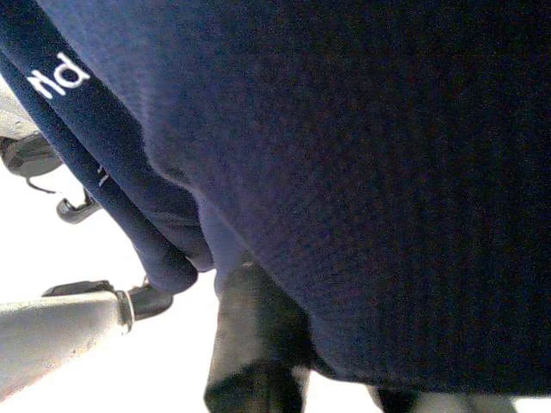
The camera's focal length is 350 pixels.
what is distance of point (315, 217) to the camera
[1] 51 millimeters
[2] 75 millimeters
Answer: [1] 51 millimeters
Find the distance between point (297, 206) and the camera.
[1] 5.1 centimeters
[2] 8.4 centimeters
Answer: [1] 5.1 centimeters
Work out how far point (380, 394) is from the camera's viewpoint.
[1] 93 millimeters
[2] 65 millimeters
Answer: [2] 65 millimeters
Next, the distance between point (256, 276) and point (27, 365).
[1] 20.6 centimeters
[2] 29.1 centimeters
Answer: [2] 29.1 centimeters
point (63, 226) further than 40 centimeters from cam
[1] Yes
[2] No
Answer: [1] Yes
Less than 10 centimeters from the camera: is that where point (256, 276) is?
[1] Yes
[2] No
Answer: [1] Yes
